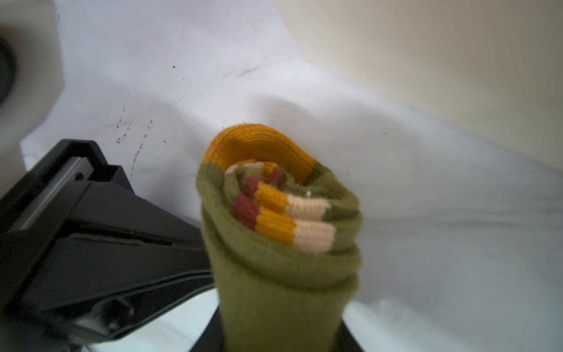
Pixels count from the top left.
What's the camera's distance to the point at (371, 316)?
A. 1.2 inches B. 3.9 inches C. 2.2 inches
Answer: B
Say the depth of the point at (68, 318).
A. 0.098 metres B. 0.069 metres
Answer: B
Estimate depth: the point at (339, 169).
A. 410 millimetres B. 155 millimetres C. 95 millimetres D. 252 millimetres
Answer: C
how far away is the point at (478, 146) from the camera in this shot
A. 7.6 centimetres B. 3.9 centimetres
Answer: A
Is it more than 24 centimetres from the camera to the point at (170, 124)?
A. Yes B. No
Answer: B
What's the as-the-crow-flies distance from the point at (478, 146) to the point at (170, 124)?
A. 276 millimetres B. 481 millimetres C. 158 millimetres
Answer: C
